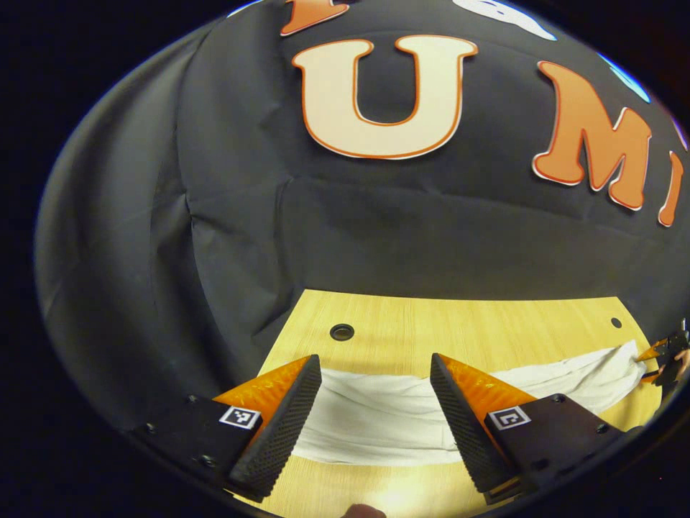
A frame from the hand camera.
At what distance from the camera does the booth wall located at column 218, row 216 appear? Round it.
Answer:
Estimated at 18 inches.
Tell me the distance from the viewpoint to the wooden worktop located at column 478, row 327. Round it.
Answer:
It's about 19 inches away.
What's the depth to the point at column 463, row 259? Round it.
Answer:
18 inches or so.
